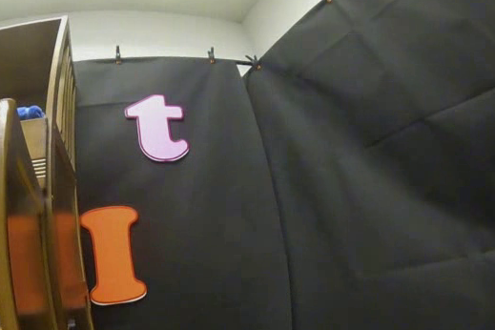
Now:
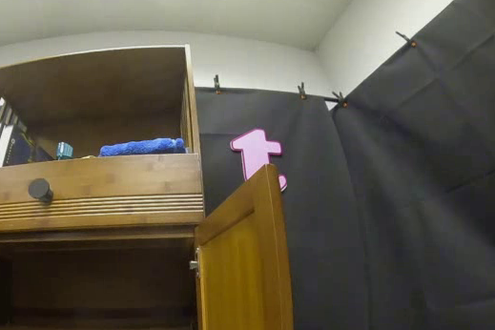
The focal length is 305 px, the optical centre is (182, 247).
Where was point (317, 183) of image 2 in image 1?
[224, 146]
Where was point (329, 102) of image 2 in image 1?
[241, 65]
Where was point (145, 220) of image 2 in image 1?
out of view
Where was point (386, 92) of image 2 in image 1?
[299, 49]
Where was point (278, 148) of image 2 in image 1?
[178, 112]
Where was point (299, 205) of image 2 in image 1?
[203, 170]
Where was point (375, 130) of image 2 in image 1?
[289, 89]
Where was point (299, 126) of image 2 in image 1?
[204, 90]
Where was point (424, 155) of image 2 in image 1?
[341, 109]
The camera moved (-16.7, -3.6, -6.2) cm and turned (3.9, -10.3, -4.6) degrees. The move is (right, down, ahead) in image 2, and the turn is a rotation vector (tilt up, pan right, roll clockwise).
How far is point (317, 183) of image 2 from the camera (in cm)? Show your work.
Same point in image 1: (224, 146)
Lens distortion: too large to triangulate
Estimated depth ≈ 109.7 cm
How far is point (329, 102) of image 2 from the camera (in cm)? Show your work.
Same point in image 1: (241, 65)
Lens distortion: too large to triangulate
Estimated depth ≈ 127.7 cm
